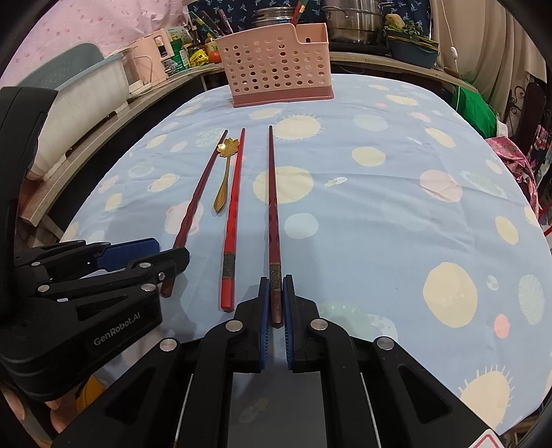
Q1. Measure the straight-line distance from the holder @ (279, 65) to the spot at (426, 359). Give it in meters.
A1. I get 0.40m.

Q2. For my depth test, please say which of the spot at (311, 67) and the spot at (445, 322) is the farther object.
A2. The spot at (311, 67) lies farther out.

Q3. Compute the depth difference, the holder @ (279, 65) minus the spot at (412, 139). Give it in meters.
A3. 0.07m.

